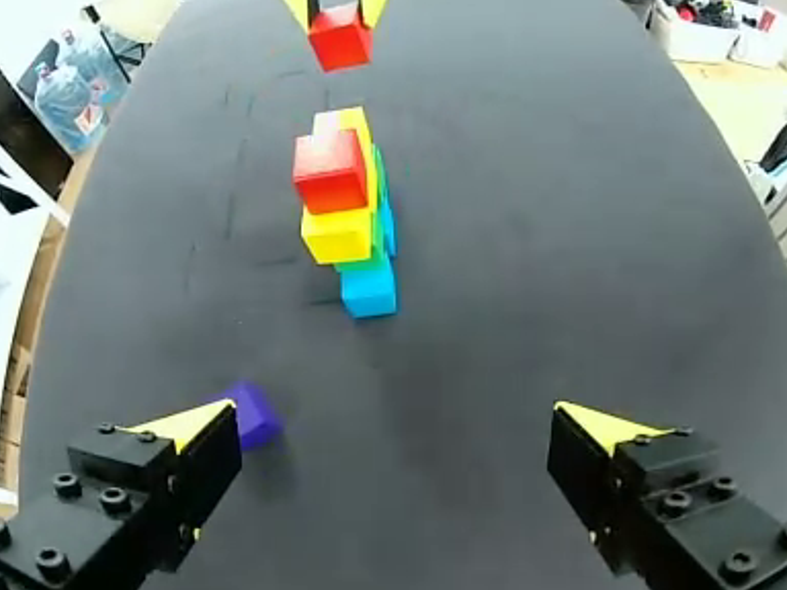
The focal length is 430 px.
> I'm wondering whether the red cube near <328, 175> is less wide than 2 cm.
no
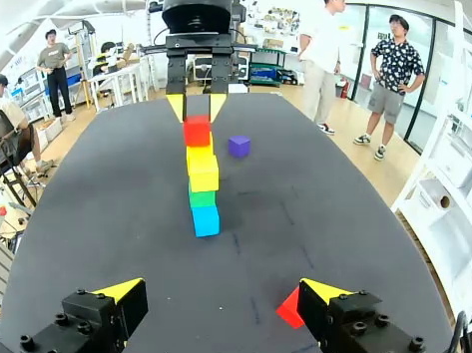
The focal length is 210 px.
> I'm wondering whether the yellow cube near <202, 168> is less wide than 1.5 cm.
no
